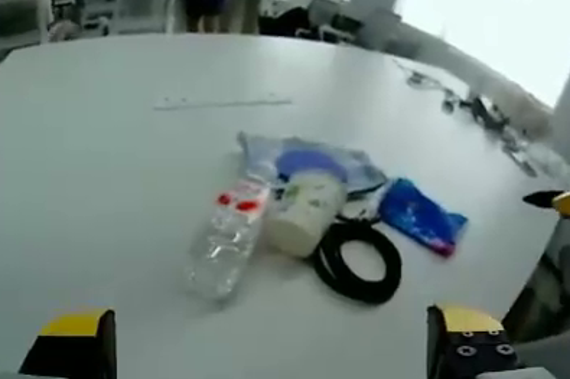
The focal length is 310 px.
1. I'd like to know the width of the white container at 313,198.
A) 136 millimeters
B) 57 millimeters
C) 88 millimeters
D) 37 millimeters
B)
2. What depth would a depth sensor at the camera report for the blue lid at 295,162?
A) 201 millimeters
B) 442 millimeters
C) 92 millimeters
D) 42 millimeters
B)
3. Estimate, in the real 3D scene, the distance from the blue lid at 295,162 to the white container at 313,198.
A) 138 millimeters
B) 461 millimeters
C) 252 millimeters
D) 841 millimeters
A)
4. Order the white container at 313,198 and the small blue packet at 407,208 by distance to the camera: which is closest?
A) the small blue packet
B) the white container
B)
5. Guess the length of the white container at 313,198.
A) 59 millimeters
B) 34 millimeters
C) 101 millimeters
C)
